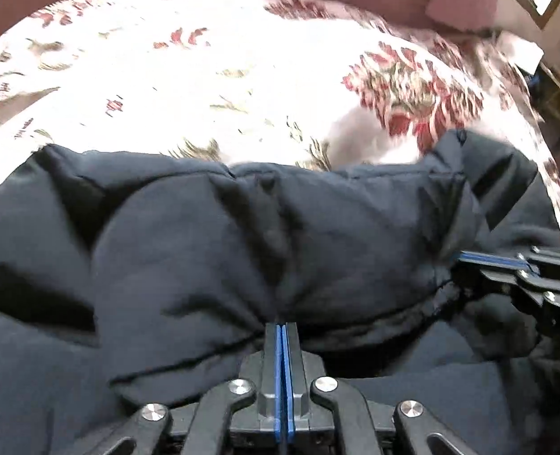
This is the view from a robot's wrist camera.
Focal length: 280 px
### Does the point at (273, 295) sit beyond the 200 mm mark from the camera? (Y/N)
N

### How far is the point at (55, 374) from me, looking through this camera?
roughly 8.8 cm

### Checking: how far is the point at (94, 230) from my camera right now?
roughly 14.0 cm

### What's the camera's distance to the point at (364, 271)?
roughly 15.2 cm

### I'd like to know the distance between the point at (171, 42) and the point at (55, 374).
roughly 51.6 cm

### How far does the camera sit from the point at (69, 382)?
roughly 9.0 cm

